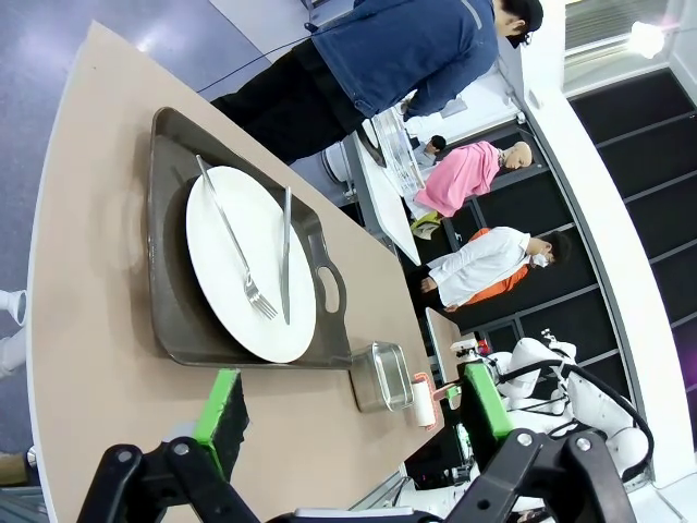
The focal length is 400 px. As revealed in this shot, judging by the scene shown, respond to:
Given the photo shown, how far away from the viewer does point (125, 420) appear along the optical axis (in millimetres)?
253

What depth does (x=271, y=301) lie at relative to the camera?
1.615 ft

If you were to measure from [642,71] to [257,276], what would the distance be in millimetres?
5113

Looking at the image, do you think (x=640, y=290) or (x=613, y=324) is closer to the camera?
(x=640, y=290)

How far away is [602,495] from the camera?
0.067m

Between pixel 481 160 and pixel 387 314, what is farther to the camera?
pixel 481 160

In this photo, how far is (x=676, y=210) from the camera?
322.1 cm

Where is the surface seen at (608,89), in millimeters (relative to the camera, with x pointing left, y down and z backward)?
(-3108, -2116, -3656)

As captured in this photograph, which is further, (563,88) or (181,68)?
(563,88)

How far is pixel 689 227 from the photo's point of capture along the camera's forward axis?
3.133 metres

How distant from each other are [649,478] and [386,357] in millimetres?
4470

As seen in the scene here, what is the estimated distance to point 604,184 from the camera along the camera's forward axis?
366.2cm

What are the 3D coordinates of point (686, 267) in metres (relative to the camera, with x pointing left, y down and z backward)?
(-3.649, 0.001, -3.134)

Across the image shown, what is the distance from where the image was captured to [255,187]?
0.528 metres

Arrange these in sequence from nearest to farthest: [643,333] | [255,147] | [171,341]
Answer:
[171,341] < [255,147] < [643,333]

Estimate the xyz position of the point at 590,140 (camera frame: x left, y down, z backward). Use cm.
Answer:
(-277.4, -145.3, -376.0)

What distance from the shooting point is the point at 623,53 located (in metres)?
3.289

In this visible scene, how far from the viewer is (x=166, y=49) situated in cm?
178.1

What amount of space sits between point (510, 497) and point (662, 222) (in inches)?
185.19

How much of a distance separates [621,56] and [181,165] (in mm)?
5030

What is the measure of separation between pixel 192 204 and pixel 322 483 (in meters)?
0.376

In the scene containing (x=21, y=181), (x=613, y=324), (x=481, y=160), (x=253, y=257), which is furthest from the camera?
(x=613, y=324)

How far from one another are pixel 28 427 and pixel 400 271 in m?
1.234
